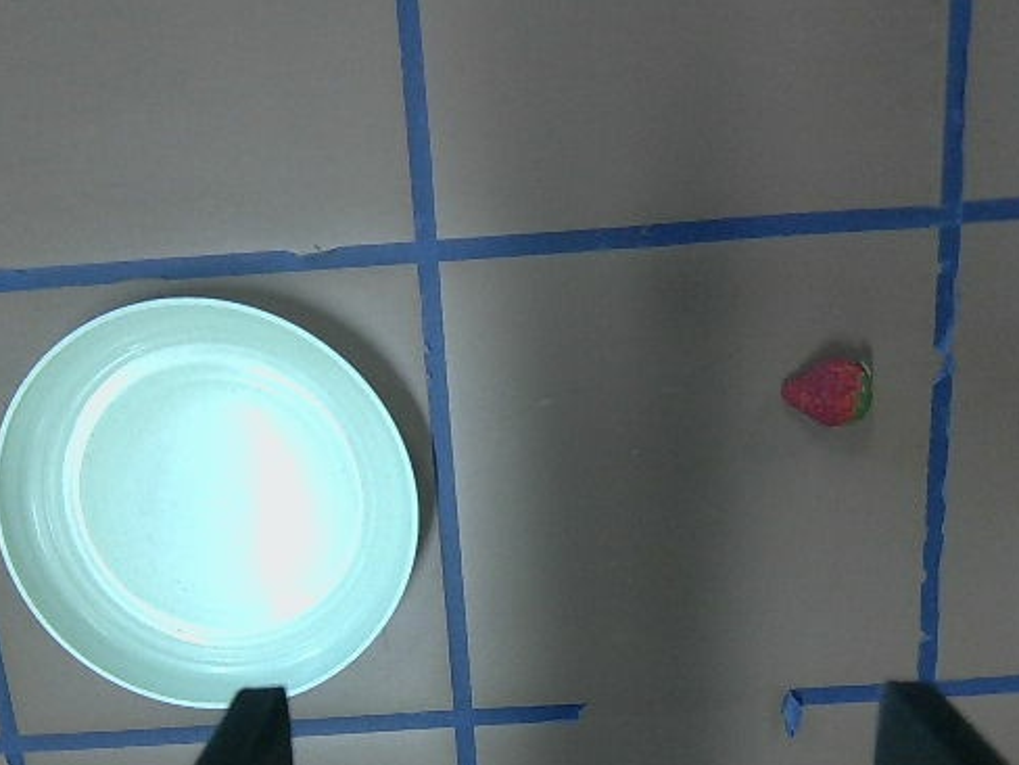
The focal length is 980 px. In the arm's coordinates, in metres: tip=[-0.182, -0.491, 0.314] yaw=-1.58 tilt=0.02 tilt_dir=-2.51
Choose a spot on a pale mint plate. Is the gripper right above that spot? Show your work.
Pale mint plate: at (205, 483)
Going straight down, the gripper lands at: (541, 409)
Offset right in the picture ≈ -0.161 m
Offset up in the picture ≈ -0.031 m
Picture right, in the arm's axes = (cos(yaw), sin(yaw)) = (cos(-1.58), sin(-1.58)) = (-0.009, -1.000)
Picture up, in the arm's axes = (-sin(yaw), cos(yaw)) = (1.000, -0.009)
Move = offset right × picture right + offset up × picture up = -0.161 × (-0.009, -1.000) + (-0.031) × (1.000, -0.009) = (-0.030, 0.161) m
New position = tip + move = (-0.182, -0.491) + (-0.030, 0.161) = (-0.212, -0.330) m
Distance to move = √((-0.030)² + 0.161²) = 0.164 m
Lined up (within 0.02 m)? 0.164 ≥ 0.02, so no
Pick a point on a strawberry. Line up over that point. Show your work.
Strawberry: at (832, 389)
Going straight down, the gripper lands at: (541, 409)
Offset right in the picture ≈ 0.129 m
Offset up in the picture ≈ 0.009 m
Picture right, in the arm's axes = (cos(yaw), sin(yaw)) = (cos(-1.58), sin(-1.58)) = (-0.009, -1.000)
Picture up, in the arm's axes = (-sin(yaw), cos(yaw)) = (1.000, -0.009)
Move = offset right × picture right + offset up × picture up = 0.129 × (-0.009, -1.000) + 0.009 × (1.000, -0.009) = (0.008, -0.129) m
New position = tip + move = (-0.182, -0.491) + (0.008, -0.129) = (-0.174, -0.620) m
Distance to move = √(0.008² + (-0.129)²) = 0.129 m
Lined up already (within 0.02 m)? 0.129 ≥ 0.02, so no
